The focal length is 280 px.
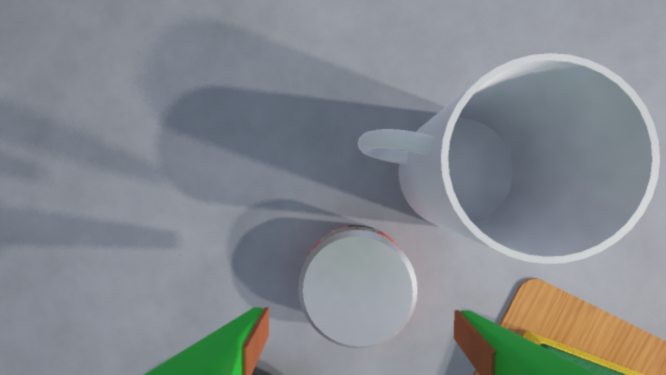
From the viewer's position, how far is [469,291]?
0.224 m

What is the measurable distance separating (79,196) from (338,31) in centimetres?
26.5

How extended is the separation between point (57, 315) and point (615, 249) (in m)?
0.470

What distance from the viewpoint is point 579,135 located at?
0.152 m

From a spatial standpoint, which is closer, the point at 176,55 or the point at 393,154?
the point at 393,154

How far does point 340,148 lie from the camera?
23.0 centimetres

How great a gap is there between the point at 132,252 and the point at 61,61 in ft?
0.585

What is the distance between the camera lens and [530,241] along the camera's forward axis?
5.84 inches

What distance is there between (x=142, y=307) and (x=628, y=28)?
458mm

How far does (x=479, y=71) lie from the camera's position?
22.3 cm

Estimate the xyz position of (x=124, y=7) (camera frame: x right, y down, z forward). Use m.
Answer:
(-0.181, -0.155, 0.240)

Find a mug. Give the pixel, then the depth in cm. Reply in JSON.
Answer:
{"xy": [532, 159], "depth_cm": 19.5}

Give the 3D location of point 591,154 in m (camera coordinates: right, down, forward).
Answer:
(0.138, -0.017, 0.147)

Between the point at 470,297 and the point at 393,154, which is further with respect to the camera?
the point at 470,297

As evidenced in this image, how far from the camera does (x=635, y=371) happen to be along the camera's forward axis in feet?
0.697

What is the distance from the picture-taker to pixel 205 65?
236 millimetres

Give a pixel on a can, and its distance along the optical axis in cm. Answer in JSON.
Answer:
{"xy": [357, 286], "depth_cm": 19.4}

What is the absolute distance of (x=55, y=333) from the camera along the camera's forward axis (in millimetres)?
244
